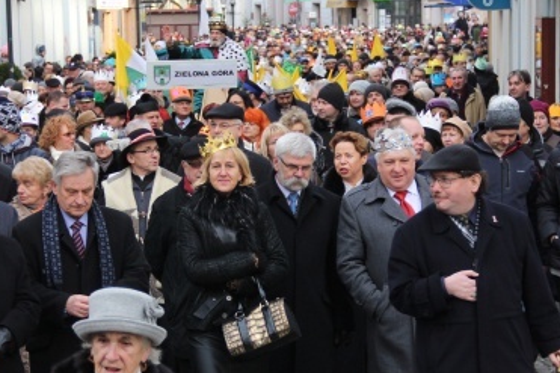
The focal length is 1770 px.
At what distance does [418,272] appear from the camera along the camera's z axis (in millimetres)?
7228

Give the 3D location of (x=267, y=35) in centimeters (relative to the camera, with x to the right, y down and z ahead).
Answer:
(-54, -671, 7885)

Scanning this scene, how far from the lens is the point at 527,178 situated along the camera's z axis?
11.0 meters

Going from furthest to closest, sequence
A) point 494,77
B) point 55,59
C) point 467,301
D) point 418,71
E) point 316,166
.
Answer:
1. point 55,59
2. point 418,71
3. point 494,77
4. point 316,166
5. point 467,301

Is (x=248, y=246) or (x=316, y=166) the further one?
(x=316, y=166)

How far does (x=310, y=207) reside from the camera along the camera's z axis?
8762mm

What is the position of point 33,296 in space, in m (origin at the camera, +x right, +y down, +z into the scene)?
(-1.07, 0.48, 7.67)

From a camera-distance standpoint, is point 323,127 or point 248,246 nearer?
point 248,246

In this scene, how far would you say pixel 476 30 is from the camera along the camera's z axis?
183ft

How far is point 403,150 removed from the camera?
8784mm

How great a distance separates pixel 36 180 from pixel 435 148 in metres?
3.63

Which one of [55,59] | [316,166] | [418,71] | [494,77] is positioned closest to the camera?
[316,166]

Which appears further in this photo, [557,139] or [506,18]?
[506,18]

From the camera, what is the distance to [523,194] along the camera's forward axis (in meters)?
11.0

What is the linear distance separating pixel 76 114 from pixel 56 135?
20.9 feet

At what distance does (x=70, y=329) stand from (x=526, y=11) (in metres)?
26.1

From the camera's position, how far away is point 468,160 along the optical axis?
7.13 metres

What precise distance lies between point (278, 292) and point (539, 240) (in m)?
2.77

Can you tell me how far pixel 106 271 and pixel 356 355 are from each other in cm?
153

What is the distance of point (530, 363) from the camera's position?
7.17m

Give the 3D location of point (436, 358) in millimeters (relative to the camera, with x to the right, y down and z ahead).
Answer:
(632, 692, 7121)

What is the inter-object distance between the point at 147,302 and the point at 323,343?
339 centimetres

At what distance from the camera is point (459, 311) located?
278 inches
